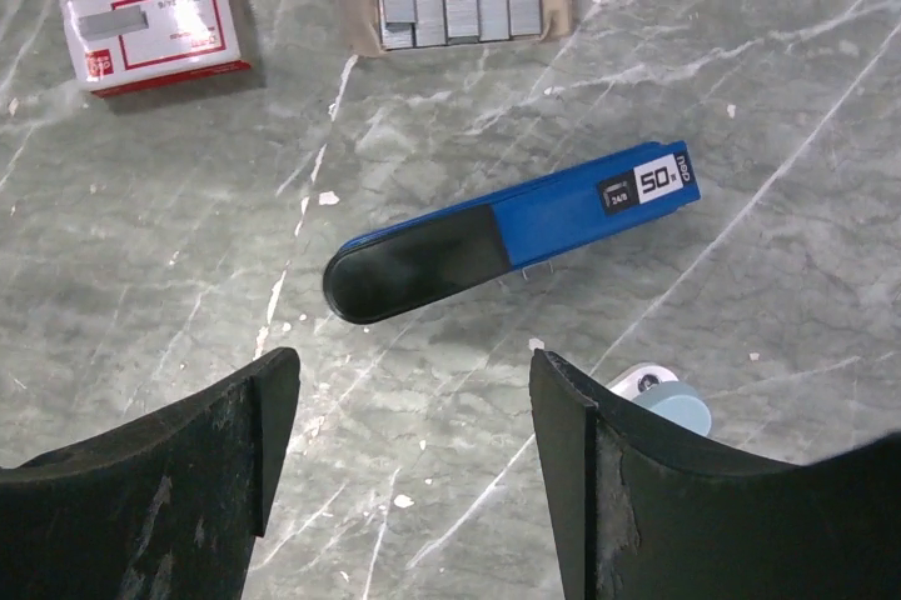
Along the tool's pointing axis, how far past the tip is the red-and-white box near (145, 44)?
Close to 13.7 cm.
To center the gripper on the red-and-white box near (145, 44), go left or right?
The red-and-white box near (145, 44)? left.
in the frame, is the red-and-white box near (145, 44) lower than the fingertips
No.
